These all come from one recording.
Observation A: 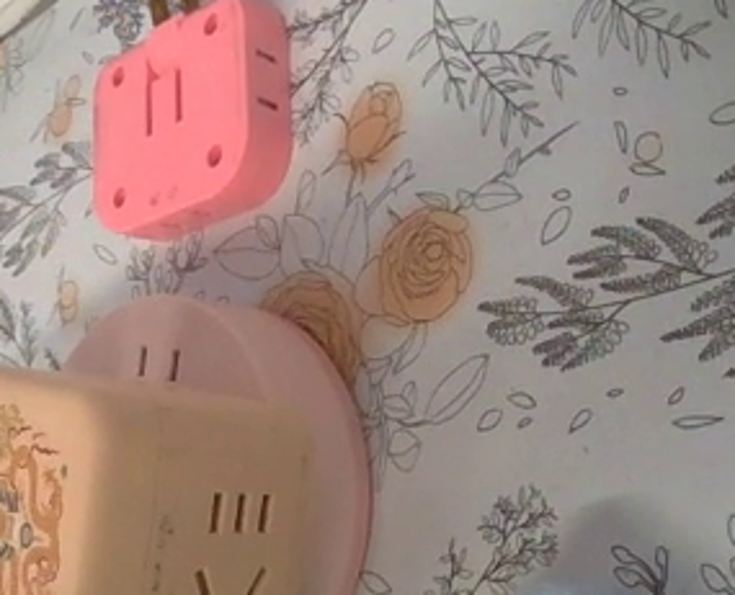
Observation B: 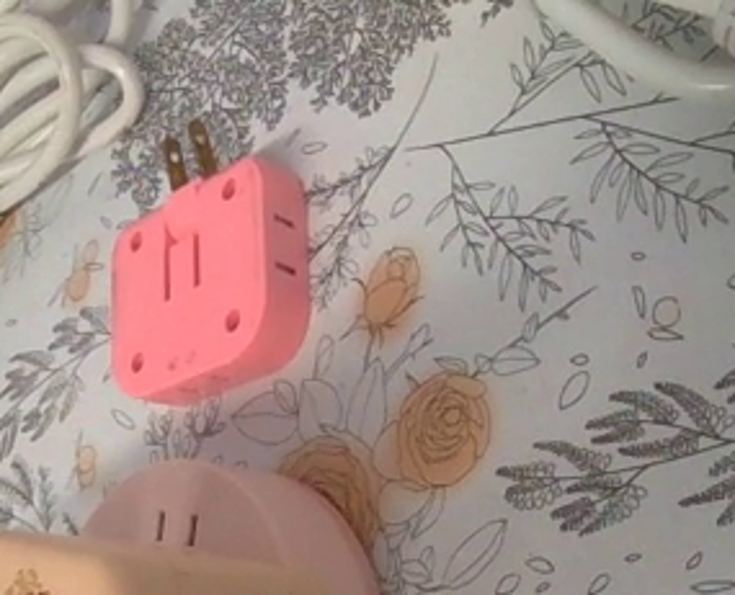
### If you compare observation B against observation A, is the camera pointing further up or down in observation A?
down

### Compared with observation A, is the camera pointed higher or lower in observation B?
higher

